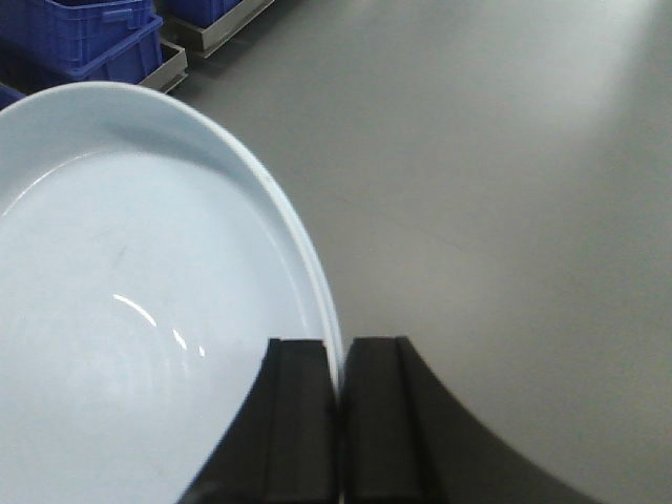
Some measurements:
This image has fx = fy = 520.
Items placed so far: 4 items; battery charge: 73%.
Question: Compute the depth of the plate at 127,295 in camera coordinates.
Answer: 0.5 ft.

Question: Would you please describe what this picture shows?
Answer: A round white dish is at the left beside dark gripper fingers, above a plain grey surface, with blue plastic crates in the upper left corner.

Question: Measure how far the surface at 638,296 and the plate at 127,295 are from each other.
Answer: 5.2 ft.

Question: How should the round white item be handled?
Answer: Grip the rim firmly and avoid knocks.

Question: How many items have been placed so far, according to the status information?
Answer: According to the status information, 4 items have been placed so far.

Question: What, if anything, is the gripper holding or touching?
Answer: The gripper appears to be holding a round white dish by its rim.

